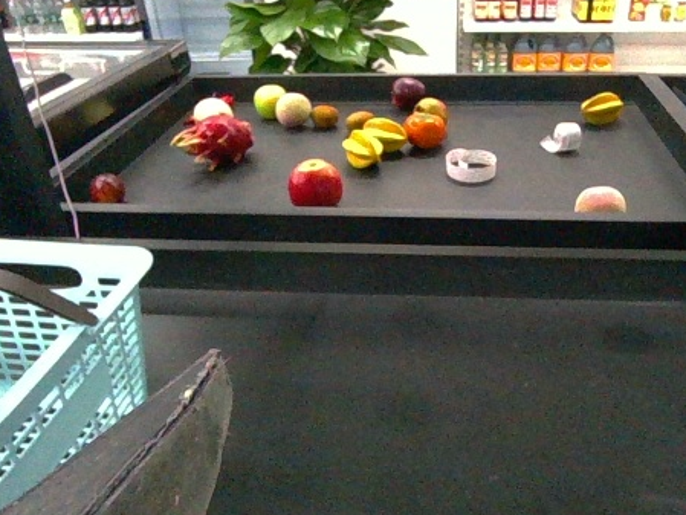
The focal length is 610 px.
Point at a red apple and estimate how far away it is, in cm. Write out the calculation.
Location: (313, 182)
Endpoints: (289, 182), (341, 182)
Size in the image = 341 − 289 = 52 px
True size ≈ 8.8 cm
Depth = focal length × true size / size in the image = 610 × 8.8 / 52 = 103.2 cm
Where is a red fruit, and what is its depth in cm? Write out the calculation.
Location: (219, 138)
Endpoints: (195, 124), (243, 156)
Size in the image = √((243 − 195)² + (156 − 124)²) = 58 px
True size ≈ 11.4 cm
Depth = focal length × true size / size in the image = 610 × 11.4 / 58 = 119.9 cm
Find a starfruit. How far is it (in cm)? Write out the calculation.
Location: (605, 106)
Endpoints: (583, 116), (622, 101)
Size in the image = √((622 − 583)² + (116 − 101)²) = 42 px
True size ≈ 8.5 cm
Depth = focal length × true size / size in the image = 610 × 8.5 / 42 = 123.5 cm
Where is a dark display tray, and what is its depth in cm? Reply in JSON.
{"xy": [456, 416], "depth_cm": 65.7}
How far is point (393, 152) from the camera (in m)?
1.257
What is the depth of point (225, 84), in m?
1.566
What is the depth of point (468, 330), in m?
0.775
